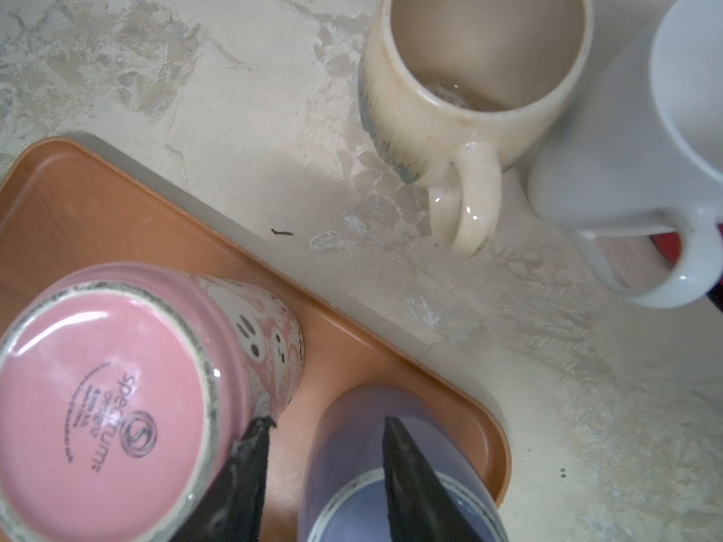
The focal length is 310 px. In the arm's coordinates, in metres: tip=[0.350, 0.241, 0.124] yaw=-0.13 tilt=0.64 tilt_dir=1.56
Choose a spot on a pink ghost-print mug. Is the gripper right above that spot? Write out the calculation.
Pink ghost-print mug: at (139, 365)
Where the gripper would land: (336, 378)
Offset right in the image ~ -0.050 m
Offset up in the image ~ 0.023 m
Image right, in the arm's axes = (cos(yaw), sin(yaw)) = (cos(-0.13), sin(-0.13)) = (0.992, -0.130)
Image up, in the arm's axes = (-sin(yaw), cos(yaw)) = (0.130, 0.992)
Move = offset right * image right + offset up * image up = -0.050 * (0.992, -0.130) + 0.023 * (0.130, 0.992) = (-0.047, 0.029) m
Target = tip + move = (0.350, 0.241) + (-0.047, 0.029) = (0.303, 0.270) m
Length of the move = sqrt((-0.047)**2 + 0.029**2) = 0.055 m
Lined up (within 0.02 m)? 0.055 >= 0.02, so no
